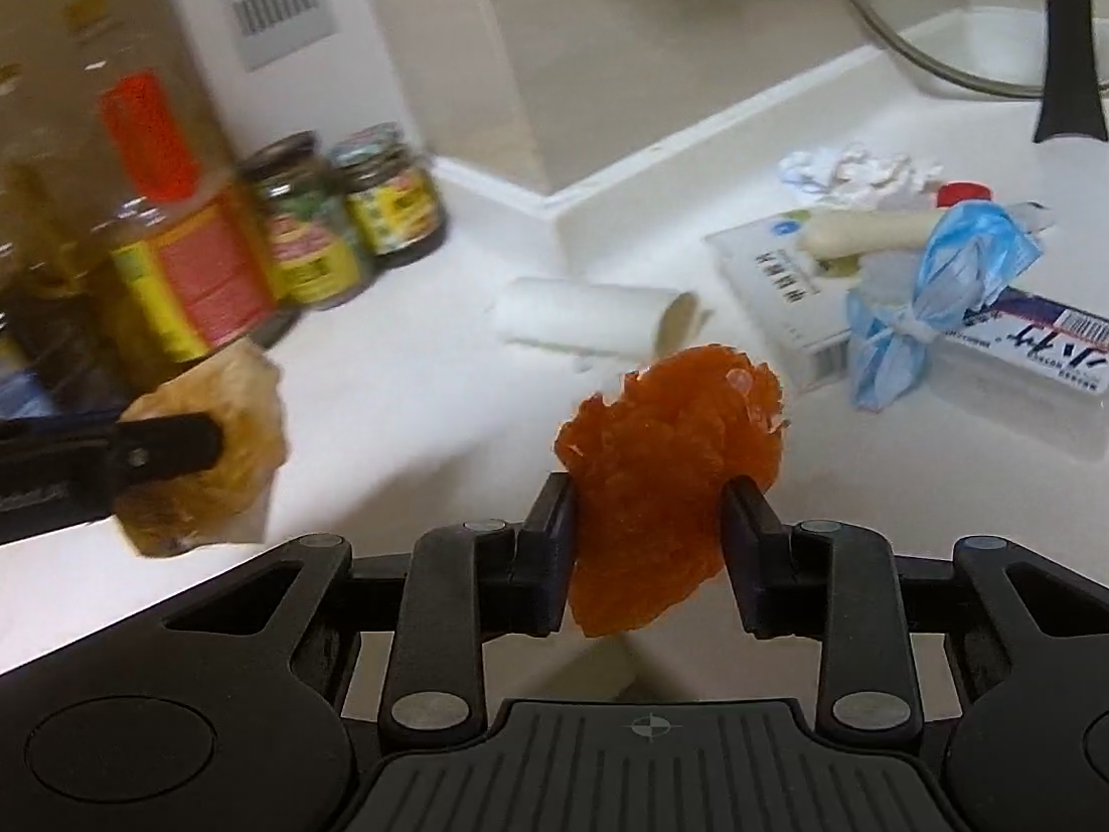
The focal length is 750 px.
<question>For this image, determine the depth of the white paper roll.</question>
<answer>About 382 millimetres</answer>
<question>I'd like to know the width of the white paper roll.</question>
<answer>About 38 millimetres</answer>
<question>Say which is nearer to the lens: the knotted blue bag or the white carton.</question>
<answer>The knotted blue bag</answer>
